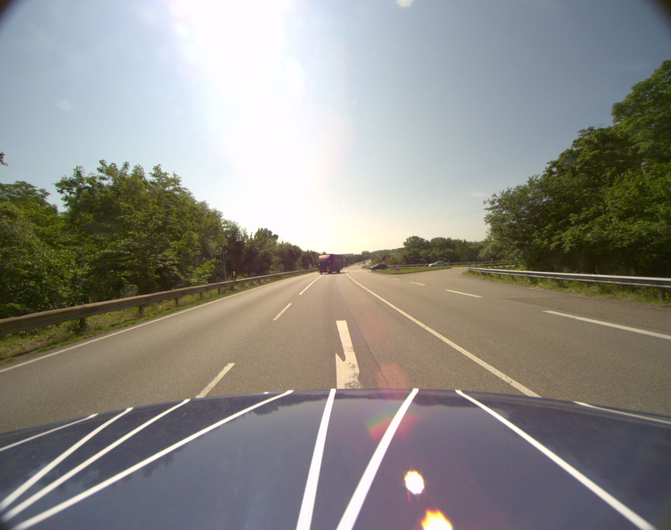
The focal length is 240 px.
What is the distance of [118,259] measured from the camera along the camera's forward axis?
654 inches

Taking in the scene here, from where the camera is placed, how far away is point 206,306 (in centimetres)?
1039

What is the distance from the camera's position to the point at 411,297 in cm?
1136

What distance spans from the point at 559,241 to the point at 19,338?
1086 inches

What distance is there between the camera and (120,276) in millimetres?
13764

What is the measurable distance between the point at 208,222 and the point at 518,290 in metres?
31.8

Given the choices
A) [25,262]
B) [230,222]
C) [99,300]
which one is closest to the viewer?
[25,262]

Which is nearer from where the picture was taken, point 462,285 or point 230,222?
point 462,285

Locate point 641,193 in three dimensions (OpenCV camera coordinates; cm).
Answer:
(2069, -484, 1674)

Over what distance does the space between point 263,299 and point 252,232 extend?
21871 millimetres

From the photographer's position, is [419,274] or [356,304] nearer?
[356,304]

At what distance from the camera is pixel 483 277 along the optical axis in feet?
66.3

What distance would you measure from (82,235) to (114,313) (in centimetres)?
1742

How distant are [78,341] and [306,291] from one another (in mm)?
10506

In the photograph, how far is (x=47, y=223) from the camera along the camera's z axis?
62.0ft

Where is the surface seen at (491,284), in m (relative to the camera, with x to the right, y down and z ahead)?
(10.19, 1.26, 16.02)

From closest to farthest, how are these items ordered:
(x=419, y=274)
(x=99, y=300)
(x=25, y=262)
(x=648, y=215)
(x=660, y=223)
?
(x=25, y=262), (x=99, y=300), (x=660, y=223), (x=648, y=215), (x=419, y=274)

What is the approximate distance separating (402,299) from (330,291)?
553 cm

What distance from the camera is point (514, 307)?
8102mm

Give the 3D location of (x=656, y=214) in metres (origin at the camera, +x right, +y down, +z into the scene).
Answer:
(19.13, -3.01, 14.73)

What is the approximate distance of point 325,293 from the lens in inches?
538

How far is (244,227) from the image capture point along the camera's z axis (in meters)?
29.5
